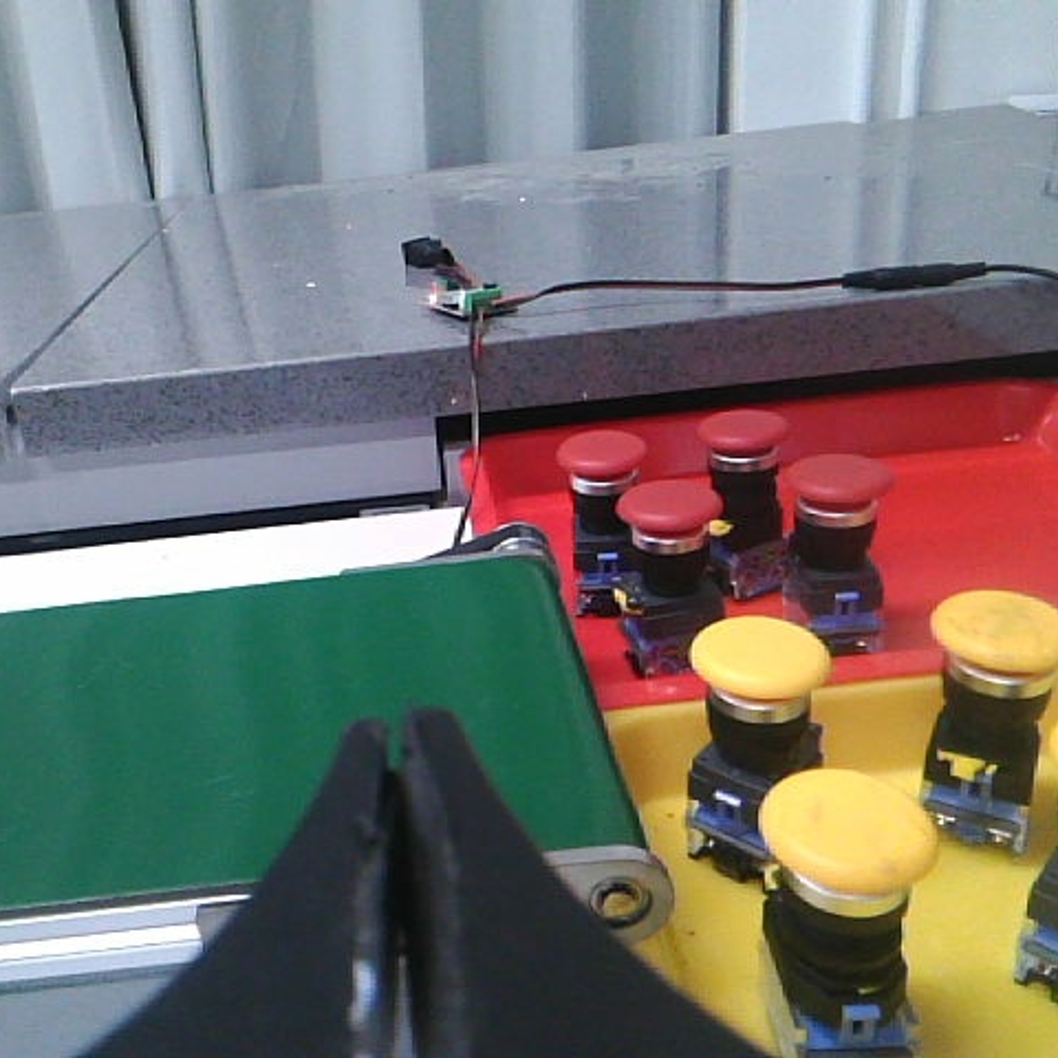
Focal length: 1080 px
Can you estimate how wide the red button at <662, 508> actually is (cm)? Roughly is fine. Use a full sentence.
The real width of the red button at <662, 508> is roughly 4 centimeters.
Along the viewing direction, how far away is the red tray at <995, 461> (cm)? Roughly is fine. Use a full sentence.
The red tray at <995, 461> is at a depth of 57 centimeters.
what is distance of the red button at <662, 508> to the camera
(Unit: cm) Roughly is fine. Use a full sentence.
The red button at <662, 508> is at a depth of 40 centimeters.
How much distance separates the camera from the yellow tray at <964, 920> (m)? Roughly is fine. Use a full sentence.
The yellow tray at <964, 920> lies at roughly 0.32 meters from the camera.
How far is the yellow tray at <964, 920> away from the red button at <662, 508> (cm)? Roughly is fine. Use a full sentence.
The straight-line distance between the yellow tray at <964, 920> and the red button at <662, 508> is 16 centimeters.
